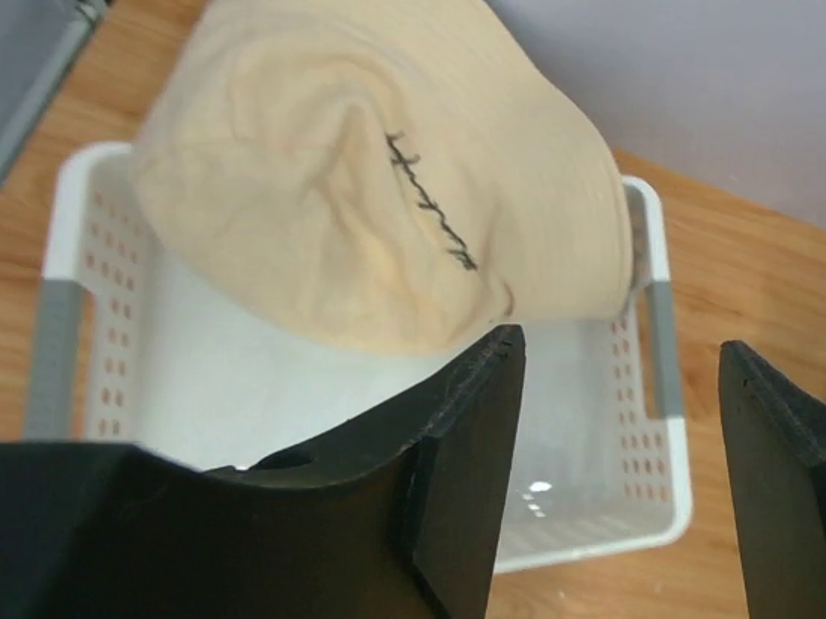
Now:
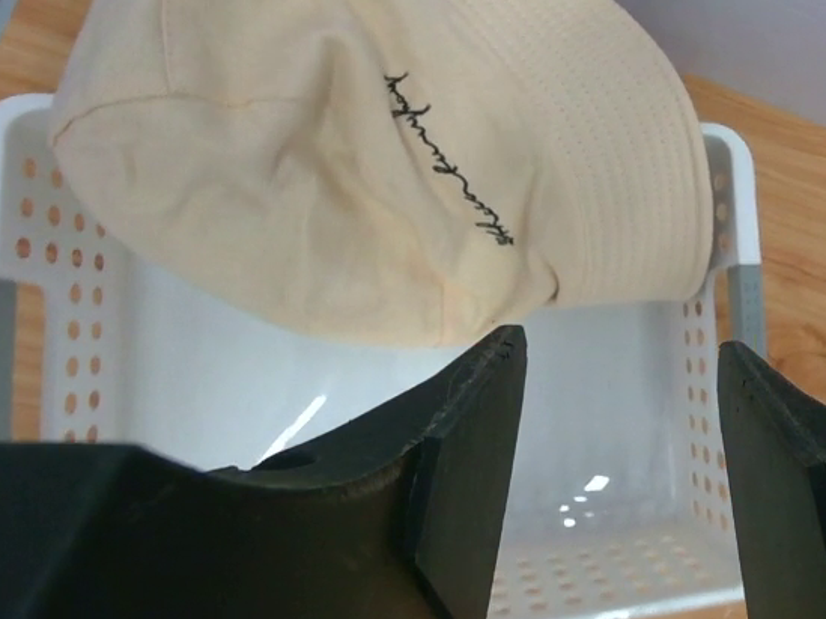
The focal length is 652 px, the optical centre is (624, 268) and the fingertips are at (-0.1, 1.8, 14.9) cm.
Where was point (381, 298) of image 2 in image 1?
[369, 311]
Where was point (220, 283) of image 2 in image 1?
[247, 290]
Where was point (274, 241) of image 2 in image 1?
[293, 256]
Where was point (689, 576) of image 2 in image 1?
[624, 533]
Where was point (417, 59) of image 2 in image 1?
[411, 122]
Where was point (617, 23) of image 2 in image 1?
[558, 103]
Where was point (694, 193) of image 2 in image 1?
[617, 229]
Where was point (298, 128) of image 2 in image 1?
[323, 168]
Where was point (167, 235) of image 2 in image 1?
[214, 249]
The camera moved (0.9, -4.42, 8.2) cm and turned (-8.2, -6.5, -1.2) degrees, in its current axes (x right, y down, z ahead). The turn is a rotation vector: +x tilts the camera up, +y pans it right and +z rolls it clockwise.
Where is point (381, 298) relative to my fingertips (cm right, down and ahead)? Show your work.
Match in image 1: (369, 311)
Lens distortion: small
Without the rotation = (369, 311) rotated by (8.2, 6.5, 1.2) degrees = (451, 213)
Disparity in y = 213 - 298 = -85 px
Pixels from centre = 213 - 268 = -55 px
Depth = (focal length * move down - pixels from centre * move ahead) / disparity = (652 * (-4.42) - (-55) * 8.2) / (-85) = (-2881.84 - (-451)) / (-85) = -2430.84 / (-85) = 28.6 cm
Right of the camera = (x - centre x) * depth / focal length = (381 - 624) * 28.6 / 652 = -10.7 cm
Down from the camera = (y - centre y) * depth / focal length = (298 - 268) * 28.6 / 652 = 1.3 cm
From the fingertips = (right, down, depth) - fingertips = (-10.7, 1.3, 28.6) - (-0.1, 1.8, 14.9) = (-10.6, -0.5, 13.7) cm
Would closing now pinch that exact spot? no
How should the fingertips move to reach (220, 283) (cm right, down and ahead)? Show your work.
Match in image 1: (247, 290)
Lens distortion: small
Without the rotation = (247, 290) rotated by (8.2, 6.5, 1.2) degrees = (339, 191)
Disparity in x = 339 - 220 = 119 px
Pixels from centre = 339 - 624 = -285 px
Depth = (focal length * move right - pixels from centre * move ahead) / disparity = (652 * 0.9 - (-285) * 8.2) / 119 = (586.8 - (-2337)) / 119 = 2923.8 / 119 = 24.6 cm
Right of the camera: about -15.4 cm
Down from the camera: about 0.6 cm
From the fingertips = (right, down, depth) - fingertips = (-15.4, 0.6, 24.6) - (-0.1, 1.8, 14.9) = (-15.3, -1.2, 9.7) cm
Would closing now pinch that exact spot? no
